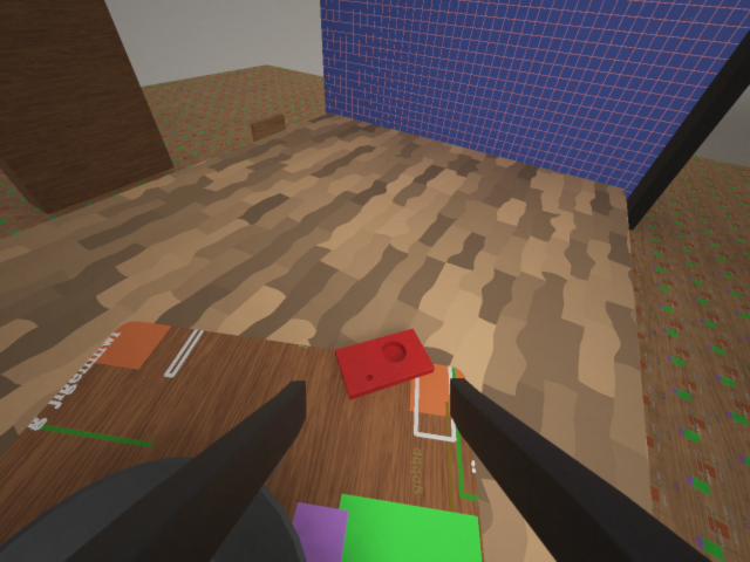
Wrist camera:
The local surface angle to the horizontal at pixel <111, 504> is 34 deg.
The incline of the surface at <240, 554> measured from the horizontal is 26 deg.
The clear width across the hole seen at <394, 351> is 0.021 m.
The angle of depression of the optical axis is 45 deg.
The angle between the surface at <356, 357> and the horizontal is 0 deg.
